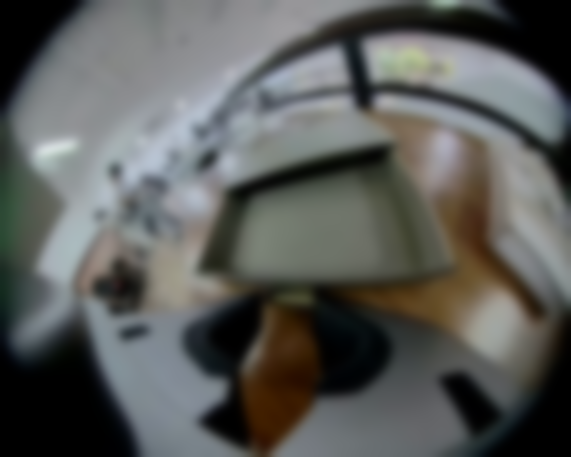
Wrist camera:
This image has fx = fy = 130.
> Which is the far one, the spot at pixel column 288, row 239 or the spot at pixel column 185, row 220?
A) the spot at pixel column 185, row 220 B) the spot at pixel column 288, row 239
A
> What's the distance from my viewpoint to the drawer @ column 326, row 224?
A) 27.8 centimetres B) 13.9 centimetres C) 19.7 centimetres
B
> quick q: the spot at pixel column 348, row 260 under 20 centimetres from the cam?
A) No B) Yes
B
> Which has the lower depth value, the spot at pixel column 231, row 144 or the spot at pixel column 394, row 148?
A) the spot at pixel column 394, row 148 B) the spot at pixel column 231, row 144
A
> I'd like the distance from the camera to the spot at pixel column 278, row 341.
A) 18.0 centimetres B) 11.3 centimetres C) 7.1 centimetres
B
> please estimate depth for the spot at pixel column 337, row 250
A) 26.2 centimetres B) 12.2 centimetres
B
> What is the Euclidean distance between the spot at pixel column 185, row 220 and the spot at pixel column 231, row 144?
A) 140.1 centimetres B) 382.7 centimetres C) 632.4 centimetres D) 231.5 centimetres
A
